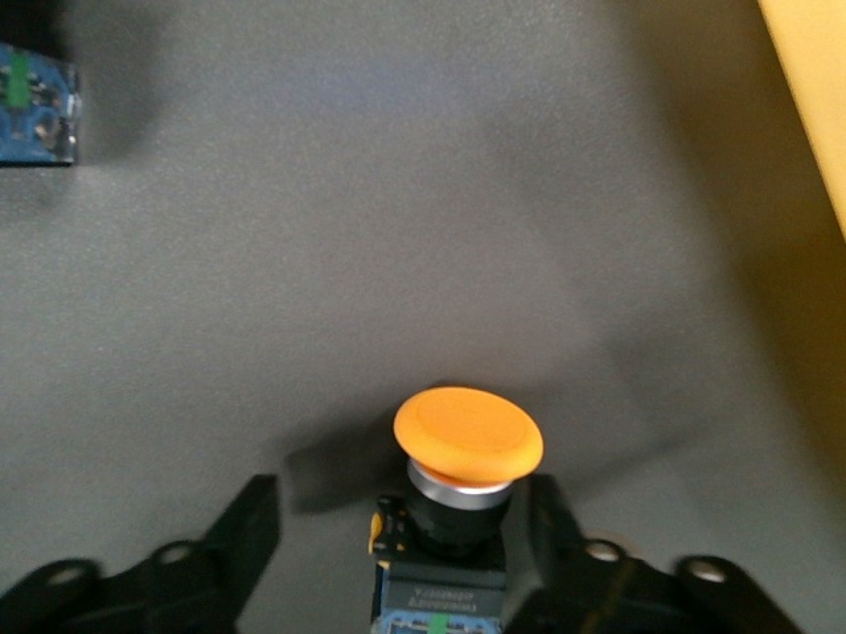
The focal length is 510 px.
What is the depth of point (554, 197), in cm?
13.8
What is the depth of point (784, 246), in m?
0.142
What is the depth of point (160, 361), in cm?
14.5
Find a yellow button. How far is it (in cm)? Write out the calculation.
Position in the image: (468, 435)
Endpoints: (400, 409), (538, 461)
Size in the image = sqrt((538 - 400)^2 + (461 - 409)^2) = 147 px
True size ≈ 3.9 cm
Distance from the camera = focal length * true size / size in the image = 510 * 3.9 / 147 = 13.5 cm
